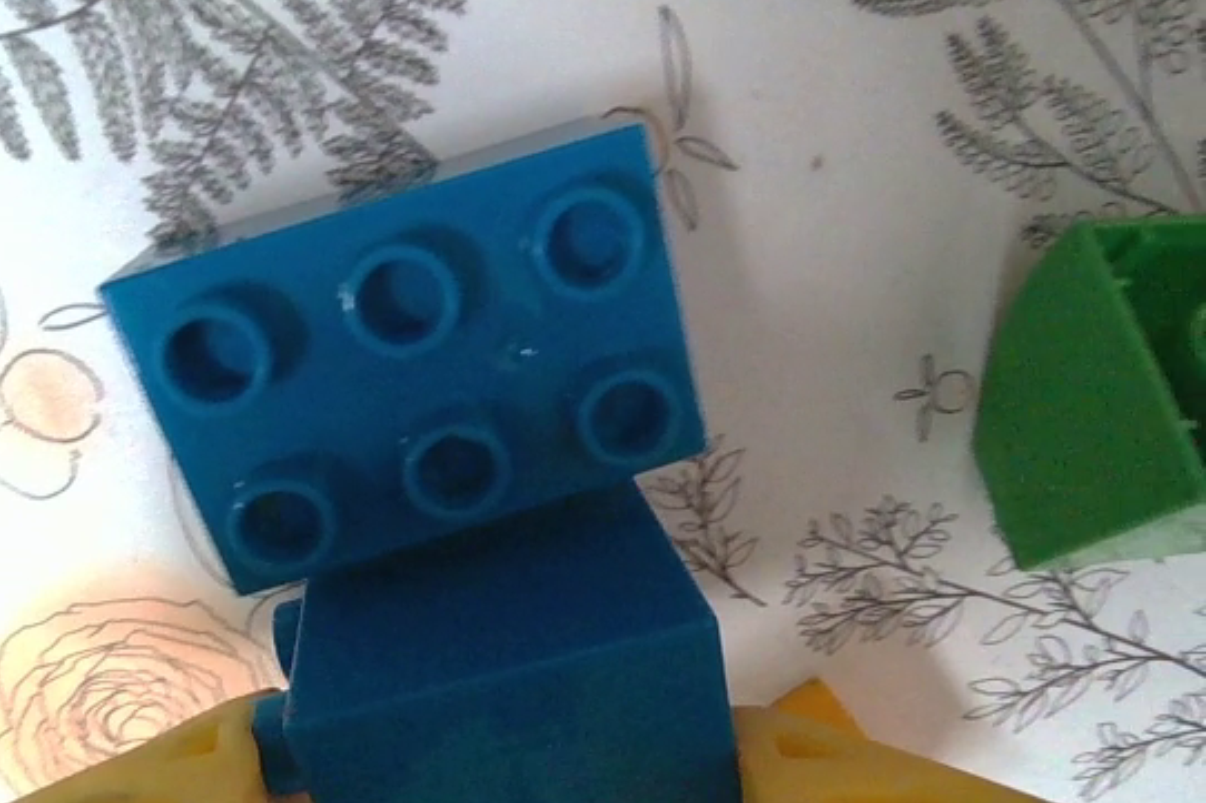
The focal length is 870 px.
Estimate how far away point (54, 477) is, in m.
0.10
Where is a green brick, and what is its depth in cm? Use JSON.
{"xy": [1106, 397], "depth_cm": 8.9}
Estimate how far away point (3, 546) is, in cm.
9.7
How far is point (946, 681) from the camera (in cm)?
12.5
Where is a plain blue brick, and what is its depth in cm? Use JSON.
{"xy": [508, 708], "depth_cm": 7.3}
